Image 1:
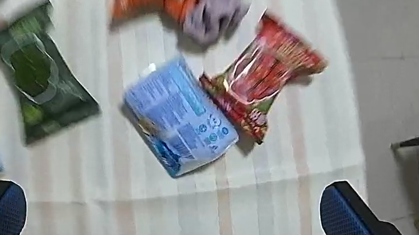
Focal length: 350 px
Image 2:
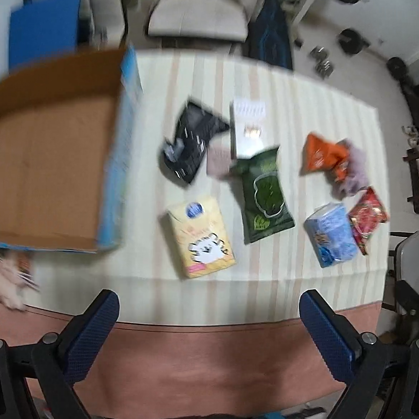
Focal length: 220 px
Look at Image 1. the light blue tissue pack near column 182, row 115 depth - 32 cm
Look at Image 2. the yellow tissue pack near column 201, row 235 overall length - 9 cm
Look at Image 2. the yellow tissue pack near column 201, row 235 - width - 6 cm
